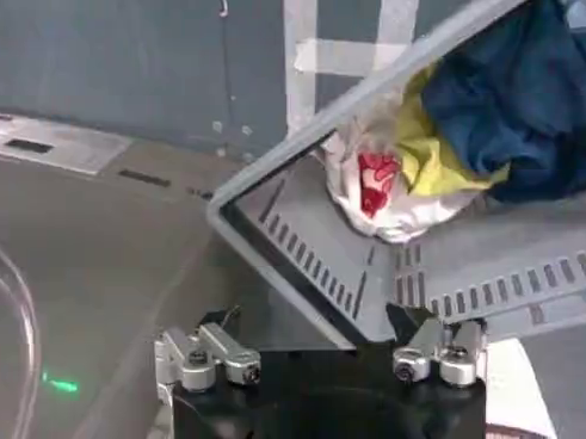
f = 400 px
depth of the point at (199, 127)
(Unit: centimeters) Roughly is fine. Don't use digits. sixty-two centimetres
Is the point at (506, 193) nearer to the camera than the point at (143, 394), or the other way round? the point at (143, 394)
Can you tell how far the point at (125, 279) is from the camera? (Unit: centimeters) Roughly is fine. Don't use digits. forty-four centimetres
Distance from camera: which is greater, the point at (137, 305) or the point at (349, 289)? the point at (349, 289)
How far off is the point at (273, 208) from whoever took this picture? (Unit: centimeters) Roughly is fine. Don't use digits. forty-five centimetres
